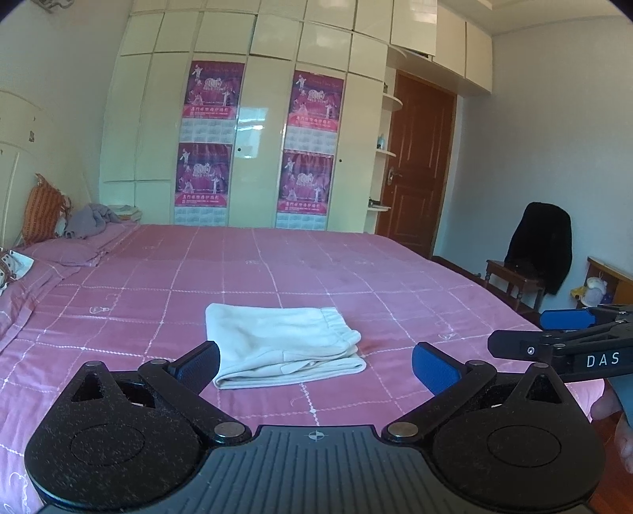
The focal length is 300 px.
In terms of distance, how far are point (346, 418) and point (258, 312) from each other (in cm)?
40.1

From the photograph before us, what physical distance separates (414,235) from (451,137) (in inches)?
50.19

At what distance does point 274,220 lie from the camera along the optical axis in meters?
2.270

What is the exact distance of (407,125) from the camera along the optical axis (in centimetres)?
276.4

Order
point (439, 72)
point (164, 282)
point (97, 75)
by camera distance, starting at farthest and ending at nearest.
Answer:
point (439, 72) → point (97, 75) → point (164, 282)

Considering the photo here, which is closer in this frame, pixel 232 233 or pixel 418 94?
pixel 232 233

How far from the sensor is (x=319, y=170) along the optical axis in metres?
2.231

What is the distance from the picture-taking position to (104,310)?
2.200 feet

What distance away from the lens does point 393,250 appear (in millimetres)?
1574

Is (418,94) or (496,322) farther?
(418,94)

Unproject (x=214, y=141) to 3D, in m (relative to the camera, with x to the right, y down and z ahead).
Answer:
(-0.720, -0.925, 1.903)

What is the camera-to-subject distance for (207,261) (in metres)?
1.102

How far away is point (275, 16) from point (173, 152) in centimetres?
130.4

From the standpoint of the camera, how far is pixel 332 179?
229.7 centimetres

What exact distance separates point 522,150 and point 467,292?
2.115 m

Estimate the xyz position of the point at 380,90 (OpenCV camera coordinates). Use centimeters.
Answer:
(53.8, -149.5, 209.8)

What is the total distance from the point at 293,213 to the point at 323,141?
2.008 feet

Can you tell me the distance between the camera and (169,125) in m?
1.747

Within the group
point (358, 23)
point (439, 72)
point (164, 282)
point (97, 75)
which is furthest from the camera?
point (439, 72)

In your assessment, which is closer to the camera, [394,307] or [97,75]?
[394,307]

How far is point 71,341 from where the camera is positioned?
0.517 meters

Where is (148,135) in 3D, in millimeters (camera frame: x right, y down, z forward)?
(-1183, -965, 1715)

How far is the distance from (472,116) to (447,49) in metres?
0.905
